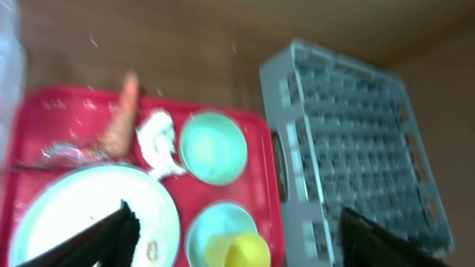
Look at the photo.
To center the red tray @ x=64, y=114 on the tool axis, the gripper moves 239 mm to the left and 48 mm down.
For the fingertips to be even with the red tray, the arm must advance 237 mm.
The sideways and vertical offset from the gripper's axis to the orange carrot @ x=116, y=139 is 164 mm to the left and 77 mm down.
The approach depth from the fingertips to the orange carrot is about 216 mm.
